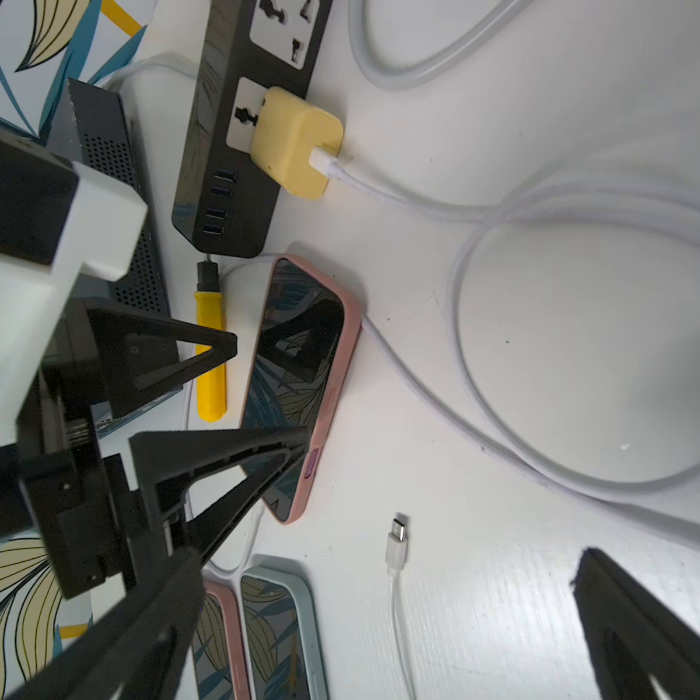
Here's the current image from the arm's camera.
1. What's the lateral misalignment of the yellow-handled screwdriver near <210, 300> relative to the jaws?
5.4 inches left, approximately.
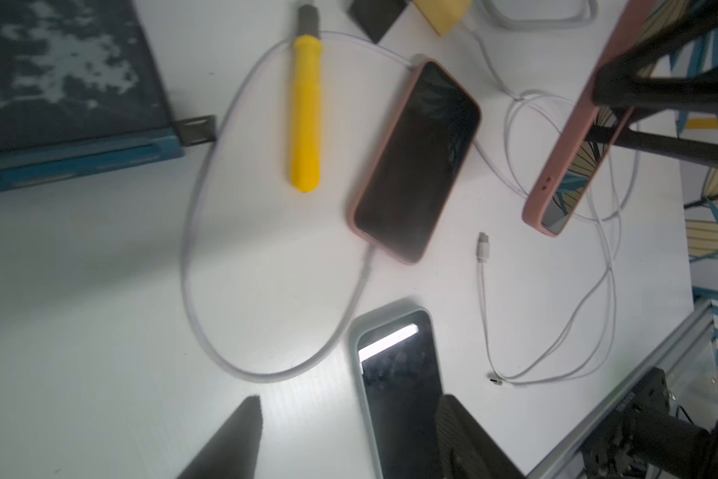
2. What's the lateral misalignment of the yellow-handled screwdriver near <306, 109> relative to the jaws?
1.1 inches left, approximately.
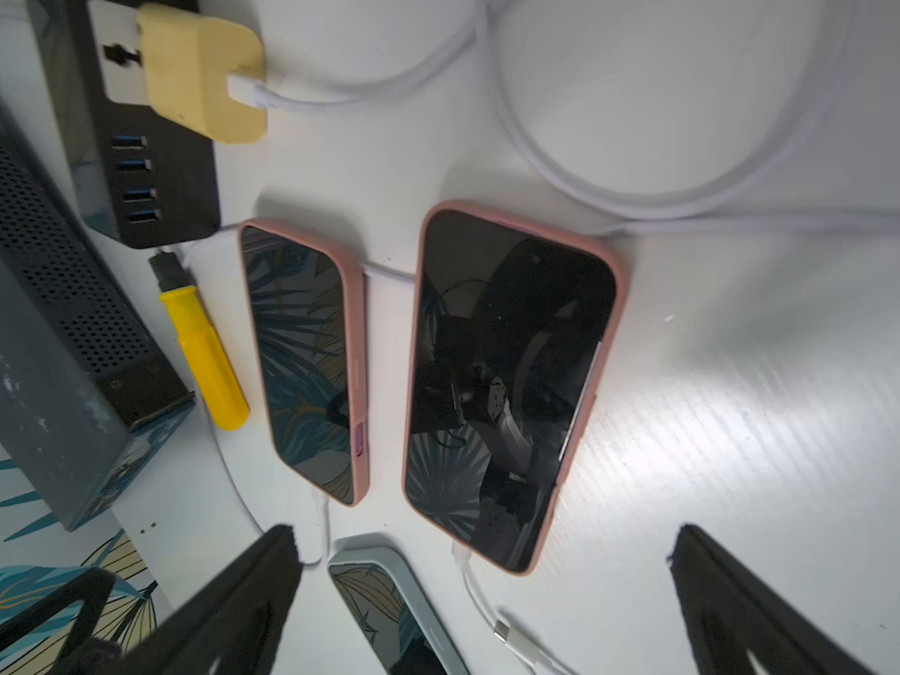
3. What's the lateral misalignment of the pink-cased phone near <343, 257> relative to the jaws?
2.5 inches left, approximately.
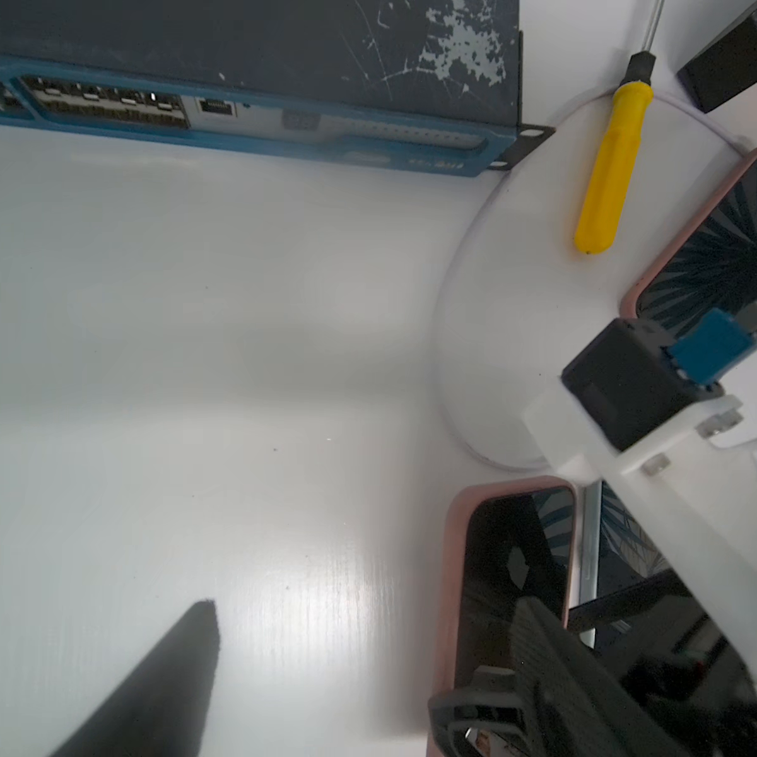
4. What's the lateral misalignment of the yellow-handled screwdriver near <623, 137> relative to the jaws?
5.7 inches right, approximately.
